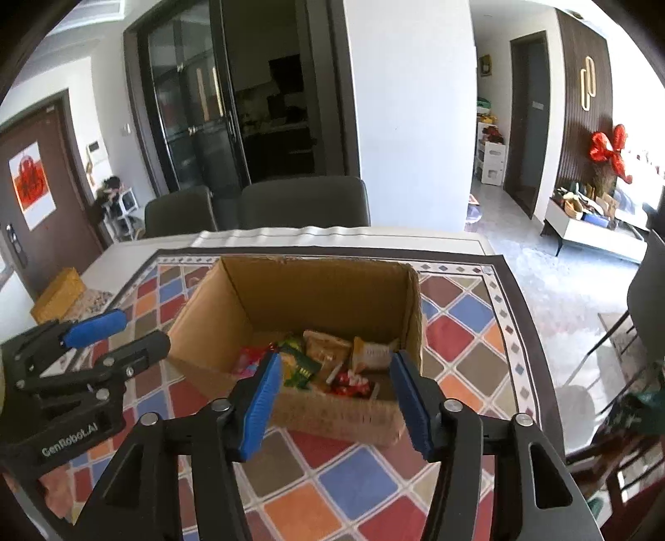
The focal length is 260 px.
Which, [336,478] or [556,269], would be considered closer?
[336,478]

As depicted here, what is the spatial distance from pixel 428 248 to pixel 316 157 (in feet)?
4.050

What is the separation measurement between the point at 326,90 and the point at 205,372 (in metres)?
1.472

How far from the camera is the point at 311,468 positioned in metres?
0.237

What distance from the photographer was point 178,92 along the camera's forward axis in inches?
43.12

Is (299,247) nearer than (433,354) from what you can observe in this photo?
No

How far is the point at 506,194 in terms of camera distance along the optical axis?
257.4cm

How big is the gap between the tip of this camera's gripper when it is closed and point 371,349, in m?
0.189

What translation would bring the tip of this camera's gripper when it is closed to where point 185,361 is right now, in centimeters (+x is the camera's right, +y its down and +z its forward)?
(-13.1, 2.7, 5.7)

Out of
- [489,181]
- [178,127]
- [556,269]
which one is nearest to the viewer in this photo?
[178,127]

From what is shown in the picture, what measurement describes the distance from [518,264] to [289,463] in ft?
6.496

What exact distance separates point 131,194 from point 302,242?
1.962m

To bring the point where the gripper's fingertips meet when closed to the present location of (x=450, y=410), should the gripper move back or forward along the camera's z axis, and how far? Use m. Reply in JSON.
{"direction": "back", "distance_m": 0.058}

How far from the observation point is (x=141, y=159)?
133.5 cm

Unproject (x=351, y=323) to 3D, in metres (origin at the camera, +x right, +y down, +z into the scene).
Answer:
(0.019, 0.046, 0.324)

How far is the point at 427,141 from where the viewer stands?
3.464ft

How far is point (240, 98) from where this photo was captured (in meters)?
2.693

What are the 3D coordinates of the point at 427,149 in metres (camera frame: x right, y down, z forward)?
(0.451, -0.679, 1.084)

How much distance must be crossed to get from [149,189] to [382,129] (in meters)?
1.753

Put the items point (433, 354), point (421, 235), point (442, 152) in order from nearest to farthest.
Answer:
point (433, 354)
point (421, 235)
point (442, 152)

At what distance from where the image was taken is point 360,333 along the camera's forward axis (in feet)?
1.100

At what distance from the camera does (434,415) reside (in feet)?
0.238

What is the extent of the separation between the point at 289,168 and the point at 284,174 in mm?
110

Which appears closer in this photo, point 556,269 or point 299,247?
point 299,247

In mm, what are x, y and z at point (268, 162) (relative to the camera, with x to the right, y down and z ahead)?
(-931, -1706, 3133)

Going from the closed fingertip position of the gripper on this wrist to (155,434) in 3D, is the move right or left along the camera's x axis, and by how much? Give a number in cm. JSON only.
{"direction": "left", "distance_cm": 5.5}

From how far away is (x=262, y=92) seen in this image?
2647 mm
